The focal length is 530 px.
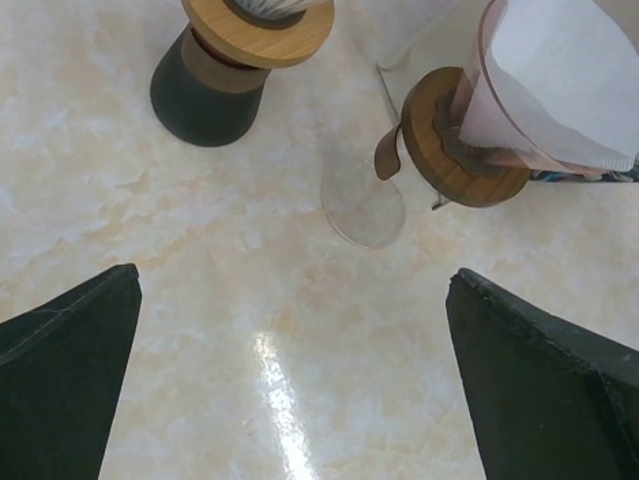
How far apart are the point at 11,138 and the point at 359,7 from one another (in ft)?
1.19

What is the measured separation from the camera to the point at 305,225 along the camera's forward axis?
17.73 inches

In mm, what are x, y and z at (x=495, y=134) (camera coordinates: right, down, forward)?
(96, -58, 296)

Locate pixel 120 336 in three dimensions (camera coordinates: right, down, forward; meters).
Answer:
(-0.051, 0.024, 0.134)

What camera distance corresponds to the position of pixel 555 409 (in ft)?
0.30

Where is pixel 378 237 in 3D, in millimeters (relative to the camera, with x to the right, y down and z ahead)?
(51, -2, 477)

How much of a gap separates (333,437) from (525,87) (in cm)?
28.3

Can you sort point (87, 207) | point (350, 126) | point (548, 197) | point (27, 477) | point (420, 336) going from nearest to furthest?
point (27, 477) < point (87, 207) < point (420, 336) < point (350, 126) < point (548, 197)

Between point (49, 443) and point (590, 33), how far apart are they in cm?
31.1

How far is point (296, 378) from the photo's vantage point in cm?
41.0

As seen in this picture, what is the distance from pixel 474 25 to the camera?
1.460 ft

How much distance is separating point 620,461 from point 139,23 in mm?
463

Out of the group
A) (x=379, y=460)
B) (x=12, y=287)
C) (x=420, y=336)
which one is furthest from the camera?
(x=420, y=336)

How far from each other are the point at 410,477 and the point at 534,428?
36.3 centimetres

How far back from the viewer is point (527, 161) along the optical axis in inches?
11.74

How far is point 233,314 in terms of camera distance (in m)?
0.40

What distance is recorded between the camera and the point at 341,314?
1.448 feet

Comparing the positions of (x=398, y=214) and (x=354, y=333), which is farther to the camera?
(x=398, y=214)

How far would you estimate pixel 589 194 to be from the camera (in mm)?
612

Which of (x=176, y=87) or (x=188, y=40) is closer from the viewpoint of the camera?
(x=188, y=40)

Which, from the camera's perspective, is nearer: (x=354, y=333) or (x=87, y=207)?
(x=87, y=207)

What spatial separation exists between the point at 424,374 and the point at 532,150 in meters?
0.24

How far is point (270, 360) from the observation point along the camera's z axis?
0.41m
